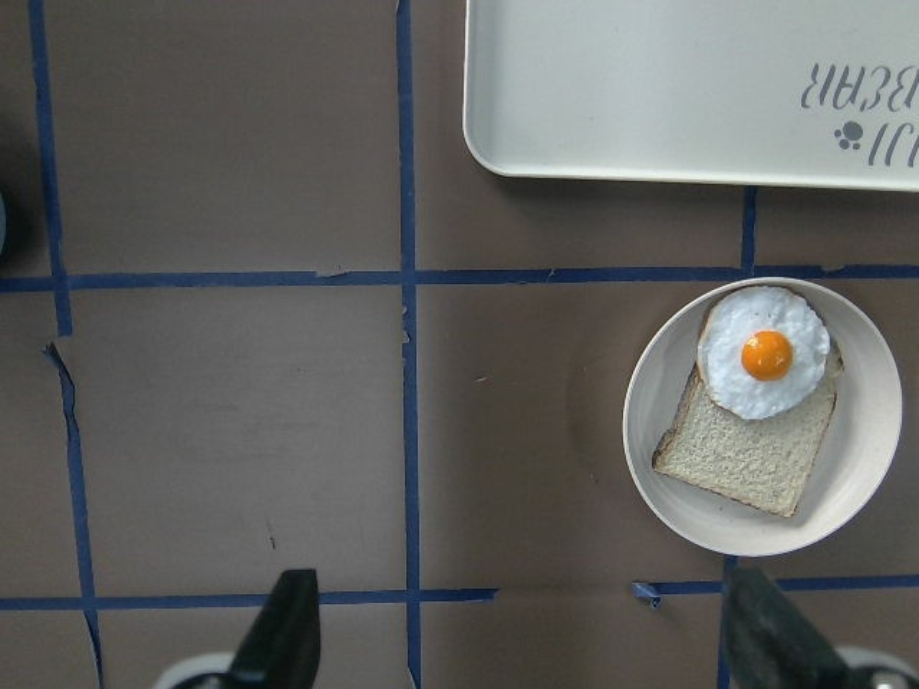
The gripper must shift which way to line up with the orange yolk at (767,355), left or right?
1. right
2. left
1. right
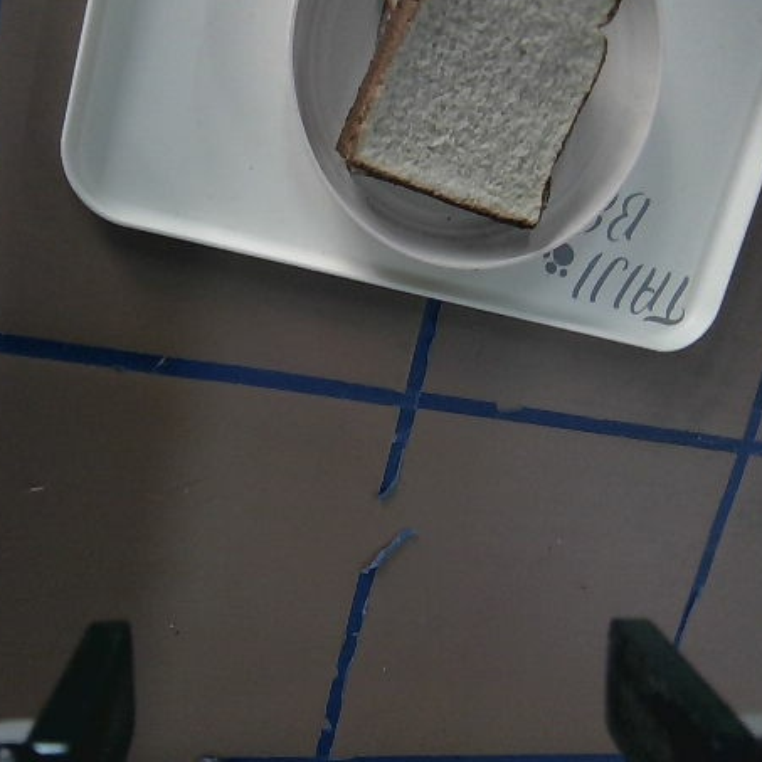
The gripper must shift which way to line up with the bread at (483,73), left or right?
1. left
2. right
2. right
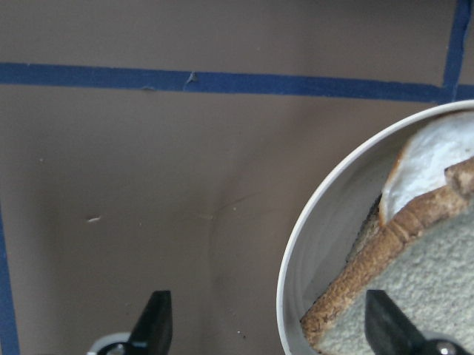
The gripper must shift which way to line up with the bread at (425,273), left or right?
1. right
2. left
1. right
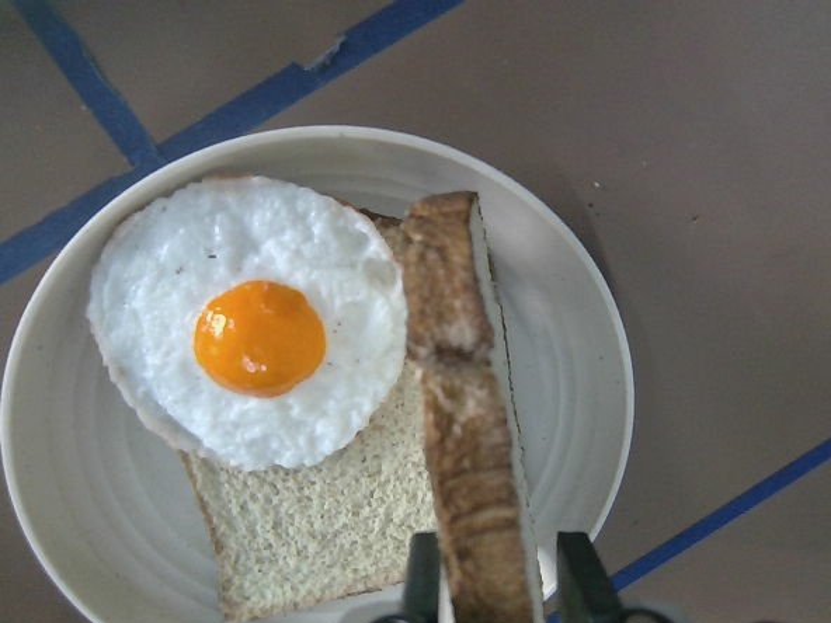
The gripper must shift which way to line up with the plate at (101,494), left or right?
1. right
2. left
2. left
